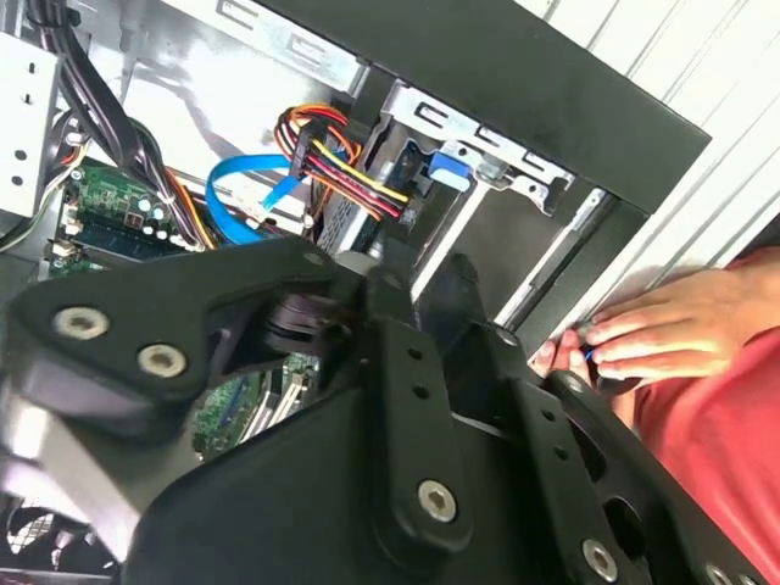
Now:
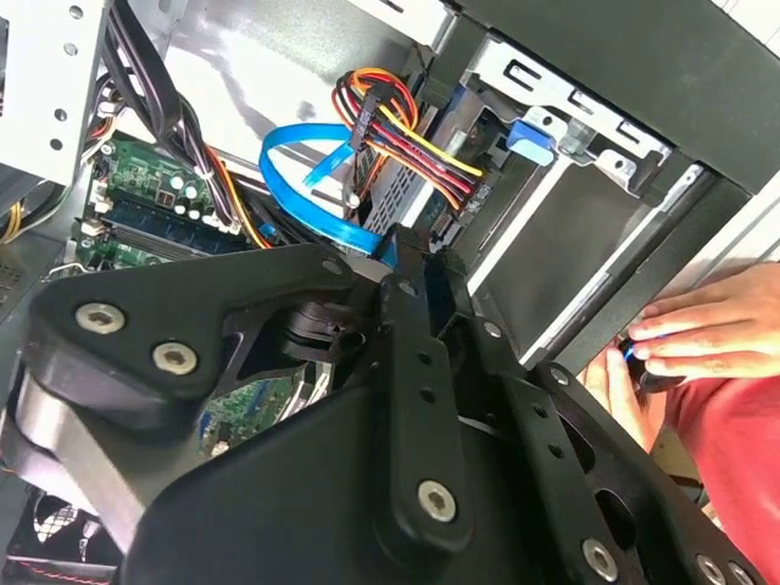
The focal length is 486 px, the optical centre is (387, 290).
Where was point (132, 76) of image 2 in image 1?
[91, 112]
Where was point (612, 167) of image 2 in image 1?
[526, 191]
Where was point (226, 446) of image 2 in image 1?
[200, 456]
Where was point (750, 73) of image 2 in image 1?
[632, 111]
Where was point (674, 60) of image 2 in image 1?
[563, 100]
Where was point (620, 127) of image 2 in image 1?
[526, 157]
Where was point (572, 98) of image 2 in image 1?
[478, 133]
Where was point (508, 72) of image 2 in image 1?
[419, 112]
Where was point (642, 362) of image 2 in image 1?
[596, 366]
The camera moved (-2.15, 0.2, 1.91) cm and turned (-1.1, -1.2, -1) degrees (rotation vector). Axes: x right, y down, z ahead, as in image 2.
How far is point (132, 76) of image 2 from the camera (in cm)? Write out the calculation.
Match in image 1: (91, 112)
Lens distortion: small
Without the rotation = (91, 112) rotated by (1.1, 1.2, 1) degrees = (106, 99)
Parallax in x = 106 - 132 = -26 px
Pixels from centre = 106 - 387 = -281 px
Depth = (focal length * move right - pixels from centre * move ahead) / parallax = (486 * (-2.15) - (-281) * 1.91) / (-26) = (-1044.9 - (-536.71)) / (-26) = -508.19 / (-26) = 19.5 cm
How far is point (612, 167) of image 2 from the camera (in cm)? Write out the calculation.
Match in image 1: (526, 191)
Lens distortion: small
Without the rotation = (526, 191) rotated by (1.1, 1.2, 1) degrees = (539, 183)
Parallax in x = 539 - 612 = -73 px
Pixels from centre = 539 - 387 = 152 px
Depth = (focal length * move right - pixels from centre * move ahead) / parallax = (486 * (-2.15) - 152 * 1.91) / (-73) = (-1044.9 - 290.32) / (-73) = -1335.22 / (-73) = 18.3 cm
